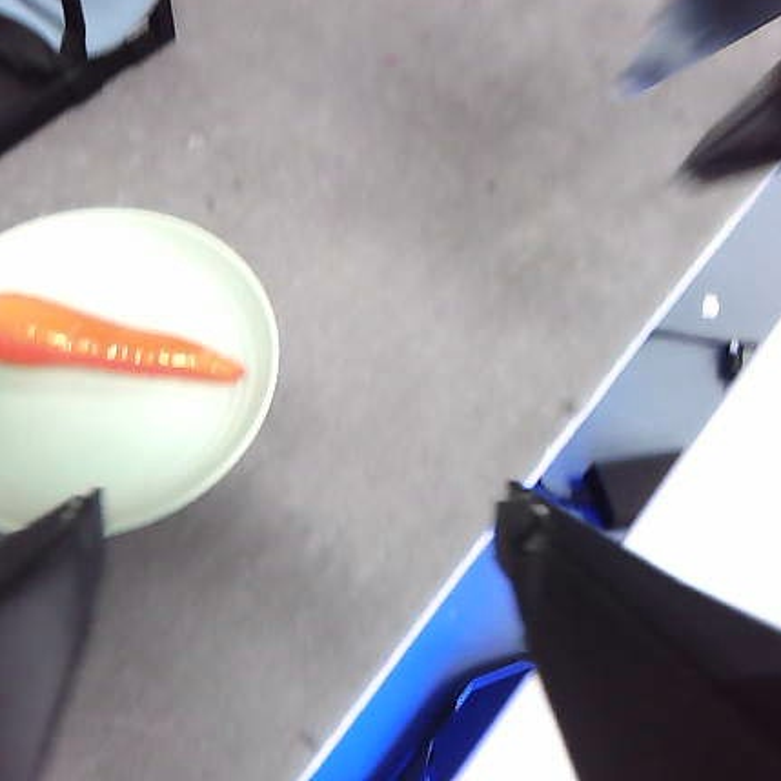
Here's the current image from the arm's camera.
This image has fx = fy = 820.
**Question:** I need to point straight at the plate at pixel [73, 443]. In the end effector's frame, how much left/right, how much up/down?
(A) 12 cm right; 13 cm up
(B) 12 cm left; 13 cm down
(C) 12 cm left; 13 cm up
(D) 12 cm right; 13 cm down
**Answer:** (B) 12 cm left; 13 cm down

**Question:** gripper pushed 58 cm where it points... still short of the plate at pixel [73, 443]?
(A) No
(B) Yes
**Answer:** (A) No

